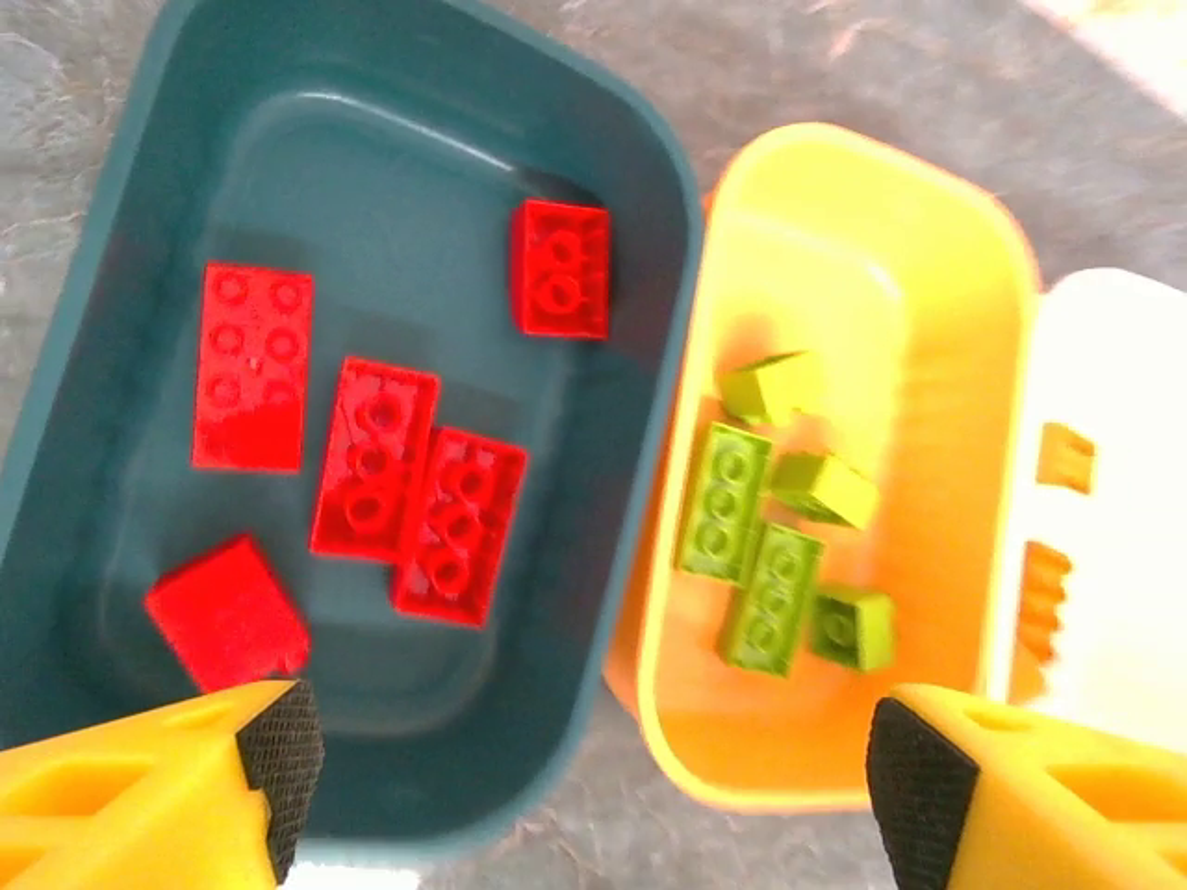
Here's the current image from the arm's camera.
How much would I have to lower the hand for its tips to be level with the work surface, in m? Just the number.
0.186

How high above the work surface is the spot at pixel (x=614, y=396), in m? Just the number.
0.040

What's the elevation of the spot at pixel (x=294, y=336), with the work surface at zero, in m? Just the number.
0.024

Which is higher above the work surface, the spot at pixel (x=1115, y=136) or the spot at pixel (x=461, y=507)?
spot at pixel (x=461, y=507)

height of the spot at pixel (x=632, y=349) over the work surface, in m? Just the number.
0.045

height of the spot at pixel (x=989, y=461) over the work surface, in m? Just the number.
0.057

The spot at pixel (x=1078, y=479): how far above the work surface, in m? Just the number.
0.022

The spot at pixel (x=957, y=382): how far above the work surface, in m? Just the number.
0.038

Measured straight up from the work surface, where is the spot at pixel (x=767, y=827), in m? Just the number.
0.000

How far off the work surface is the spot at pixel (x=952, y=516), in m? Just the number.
0.044

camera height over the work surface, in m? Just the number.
0.271

